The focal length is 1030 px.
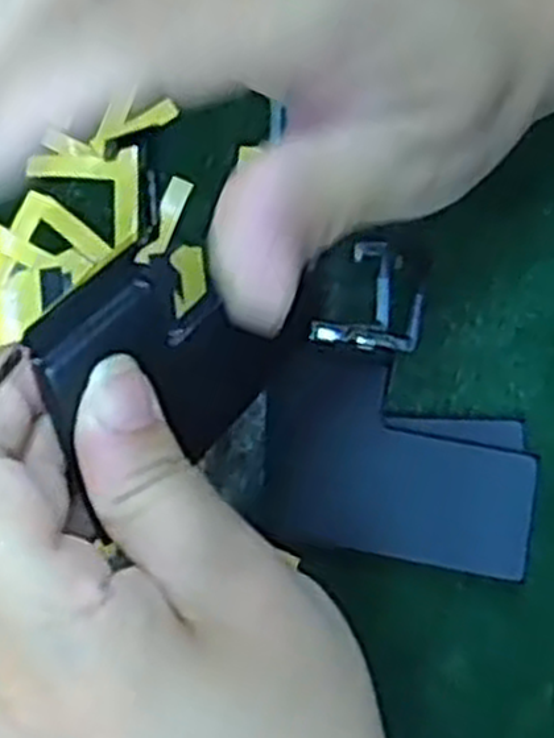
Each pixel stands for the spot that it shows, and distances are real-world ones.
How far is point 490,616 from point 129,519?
0.464 feet

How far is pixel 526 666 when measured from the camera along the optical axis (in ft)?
0.98

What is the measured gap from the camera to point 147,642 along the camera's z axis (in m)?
0.17

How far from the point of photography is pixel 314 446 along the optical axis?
0.30 metres

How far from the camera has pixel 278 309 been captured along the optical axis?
16.1 centimetres

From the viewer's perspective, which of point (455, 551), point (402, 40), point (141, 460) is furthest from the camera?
point (455, 551)

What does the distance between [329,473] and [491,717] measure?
0.265 feet

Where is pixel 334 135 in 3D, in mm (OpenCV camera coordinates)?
(10, -42, 180)

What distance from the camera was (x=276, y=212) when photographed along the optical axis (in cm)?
16.3

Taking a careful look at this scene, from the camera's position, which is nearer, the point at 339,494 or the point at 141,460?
the point at 141,460

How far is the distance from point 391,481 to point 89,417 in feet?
0.41

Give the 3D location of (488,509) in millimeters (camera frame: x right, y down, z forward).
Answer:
(60, 40, 296)

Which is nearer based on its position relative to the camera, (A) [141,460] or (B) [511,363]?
(A) [141,460]

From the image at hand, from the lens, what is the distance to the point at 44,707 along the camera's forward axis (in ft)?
0.56

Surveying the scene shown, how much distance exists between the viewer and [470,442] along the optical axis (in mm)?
302

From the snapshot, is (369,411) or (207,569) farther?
(369,411)

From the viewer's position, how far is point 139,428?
19.9cm

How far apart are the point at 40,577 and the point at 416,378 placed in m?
0.17

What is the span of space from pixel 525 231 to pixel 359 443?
0.284 ft

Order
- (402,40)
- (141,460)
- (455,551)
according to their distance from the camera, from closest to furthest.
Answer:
(402,40) → (141,460) → (455,551)

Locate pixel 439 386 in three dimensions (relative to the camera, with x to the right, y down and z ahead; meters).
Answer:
(0.050, 0.005, 0.312)

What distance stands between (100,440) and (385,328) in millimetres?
135

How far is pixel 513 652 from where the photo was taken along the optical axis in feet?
0.98
